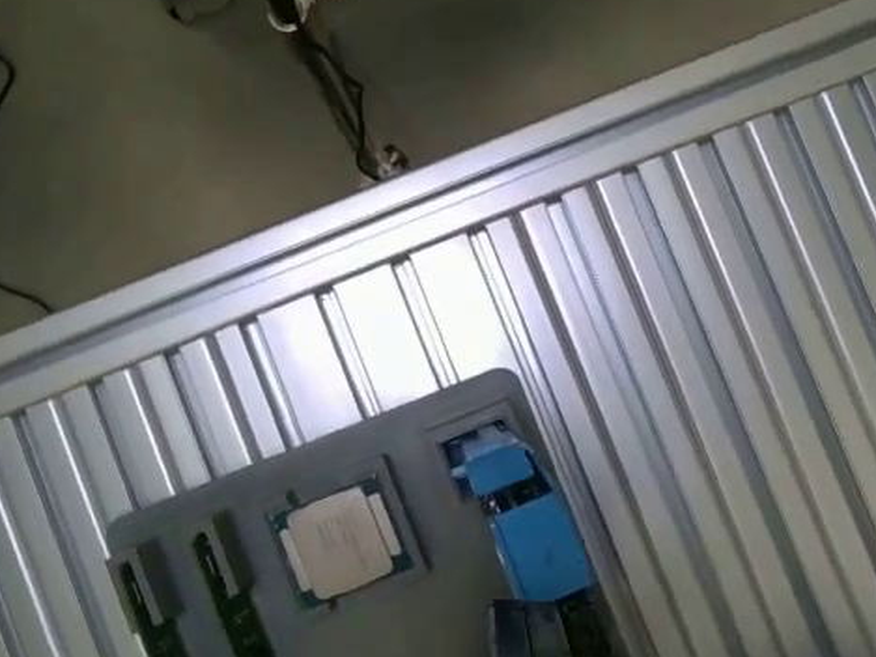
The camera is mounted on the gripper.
Query: Is it untrue that the blue rail at pixel (x=525, y=527) is not right of the small square silver chip at pixel (x=344, y=542)?
Result: yes
Query: If the blue rail at pixel (x=525, y=527) and the small square silver chip at pixel (x=344, y=542) were packed in a box in reverse order from how the photo shows them, which side would the blue rail at pixel (x=525, y=527) be on, right or left?
Result: left
